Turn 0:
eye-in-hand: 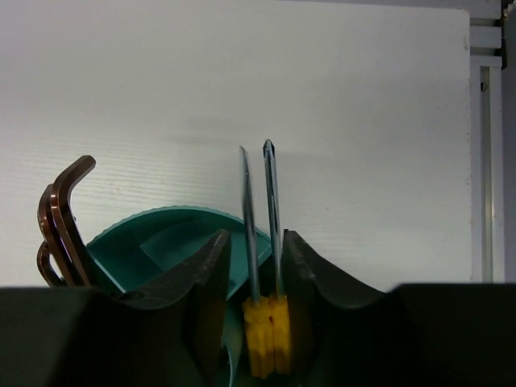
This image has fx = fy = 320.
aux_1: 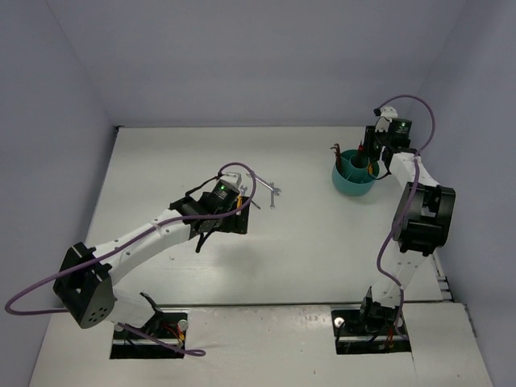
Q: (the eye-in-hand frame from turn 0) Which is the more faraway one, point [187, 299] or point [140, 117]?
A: point [140, 117]
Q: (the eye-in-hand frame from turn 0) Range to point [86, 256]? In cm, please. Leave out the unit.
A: 15.9
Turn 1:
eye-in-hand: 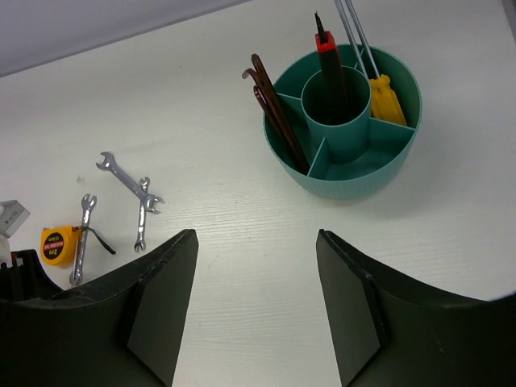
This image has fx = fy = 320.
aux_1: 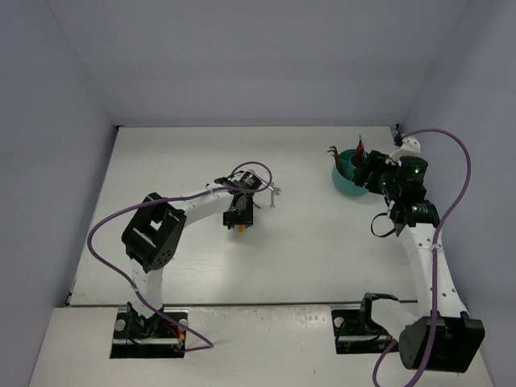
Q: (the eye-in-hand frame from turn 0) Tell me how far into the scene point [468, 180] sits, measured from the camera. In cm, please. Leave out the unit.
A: 26.0
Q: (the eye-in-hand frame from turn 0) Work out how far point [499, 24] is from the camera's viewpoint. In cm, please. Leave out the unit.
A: 29.7
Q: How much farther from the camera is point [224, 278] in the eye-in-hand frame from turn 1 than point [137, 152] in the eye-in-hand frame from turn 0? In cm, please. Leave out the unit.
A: 11.6
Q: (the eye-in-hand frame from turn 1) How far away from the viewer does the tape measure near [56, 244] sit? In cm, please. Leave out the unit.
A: 45.7
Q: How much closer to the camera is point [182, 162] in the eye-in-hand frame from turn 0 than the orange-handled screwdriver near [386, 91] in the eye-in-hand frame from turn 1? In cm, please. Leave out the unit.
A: 4.3
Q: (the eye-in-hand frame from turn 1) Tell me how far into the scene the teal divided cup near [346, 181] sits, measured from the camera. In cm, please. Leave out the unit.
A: 28.1
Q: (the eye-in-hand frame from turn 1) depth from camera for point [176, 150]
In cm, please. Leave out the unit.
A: 46.3
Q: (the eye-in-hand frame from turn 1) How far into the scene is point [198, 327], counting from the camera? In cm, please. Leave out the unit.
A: 38.2
